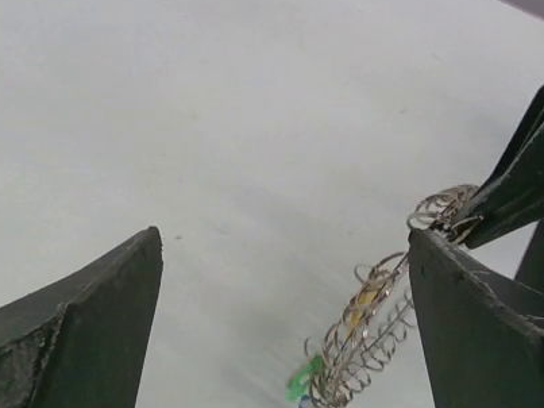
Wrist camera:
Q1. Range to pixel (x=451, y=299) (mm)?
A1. about 113 mm

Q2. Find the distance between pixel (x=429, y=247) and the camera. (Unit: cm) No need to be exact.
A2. about 13 cm

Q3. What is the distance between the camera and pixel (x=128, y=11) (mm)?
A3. about 589 mm

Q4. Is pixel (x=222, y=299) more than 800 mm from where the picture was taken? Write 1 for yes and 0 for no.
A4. 0

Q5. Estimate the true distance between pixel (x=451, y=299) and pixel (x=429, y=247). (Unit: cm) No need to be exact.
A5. about 2 cm

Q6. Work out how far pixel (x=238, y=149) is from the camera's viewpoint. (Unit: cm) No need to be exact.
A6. about 49 cm

